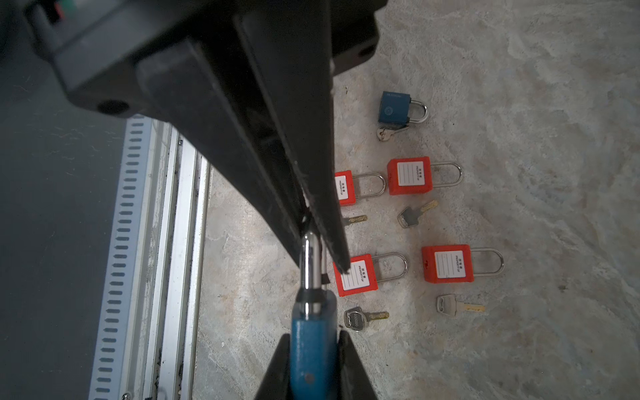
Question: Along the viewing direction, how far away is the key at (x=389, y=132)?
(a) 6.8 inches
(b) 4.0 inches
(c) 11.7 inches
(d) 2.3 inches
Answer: (c)

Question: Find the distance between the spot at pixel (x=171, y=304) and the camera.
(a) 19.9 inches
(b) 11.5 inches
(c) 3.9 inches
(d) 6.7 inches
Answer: (b)

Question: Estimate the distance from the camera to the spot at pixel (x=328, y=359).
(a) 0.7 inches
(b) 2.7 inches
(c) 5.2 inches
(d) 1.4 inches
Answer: (b)

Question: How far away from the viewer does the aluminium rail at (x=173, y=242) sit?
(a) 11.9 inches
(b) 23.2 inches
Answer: (a)

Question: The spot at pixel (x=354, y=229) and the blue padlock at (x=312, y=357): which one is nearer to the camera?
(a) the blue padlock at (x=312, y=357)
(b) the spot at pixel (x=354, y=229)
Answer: (a)

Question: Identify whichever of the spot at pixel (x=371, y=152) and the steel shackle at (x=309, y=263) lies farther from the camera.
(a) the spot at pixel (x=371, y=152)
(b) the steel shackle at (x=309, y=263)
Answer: (a)

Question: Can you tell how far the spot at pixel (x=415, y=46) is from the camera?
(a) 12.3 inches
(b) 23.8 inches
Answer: (a)

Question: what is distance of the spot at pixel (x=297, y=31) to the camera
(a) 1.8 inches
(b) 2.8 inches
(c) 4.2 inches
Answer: (a)

